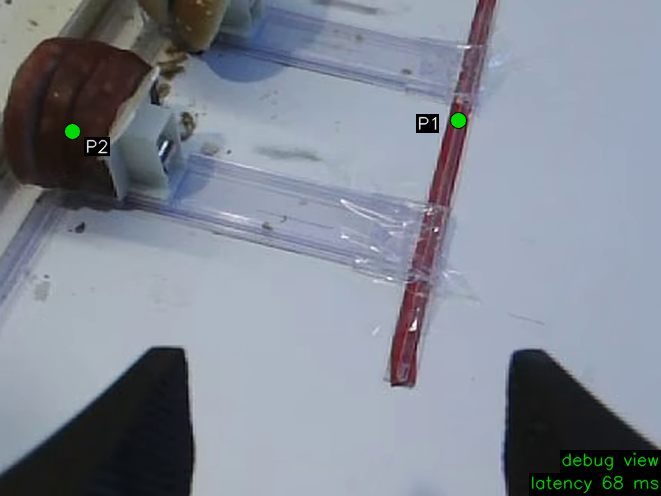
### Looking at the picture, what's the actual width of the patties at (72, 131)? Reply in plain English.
About 0.041 metres, judging by the image.

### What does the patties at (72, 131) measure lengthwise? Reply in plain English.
Around 0.062 metres long.

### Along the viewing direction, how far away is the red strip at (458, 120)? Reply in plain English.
Approximately 0.363 metres.

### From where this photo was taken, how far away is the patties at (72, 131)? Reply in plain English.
The patties at (72, 131) sits about 0.280 metres away.

